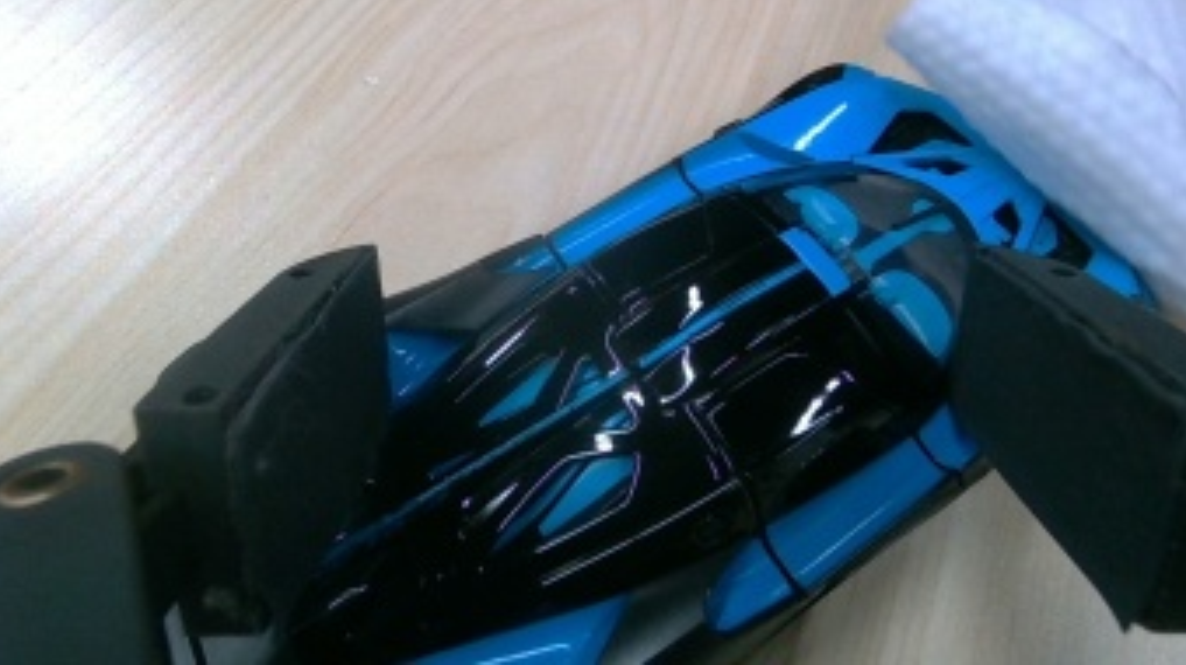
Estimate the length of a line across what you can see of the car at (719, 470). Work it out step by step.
Actual span ≈ 6.0 cm
Endpoints: (584, 214), (793, 610)
Span in the image = √((793 - 584)² + (610 - 214)²) = 448 px
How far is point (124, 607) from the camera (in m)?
0.046
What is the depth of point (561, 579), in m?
0.084
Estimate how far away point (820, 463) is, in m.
0.091
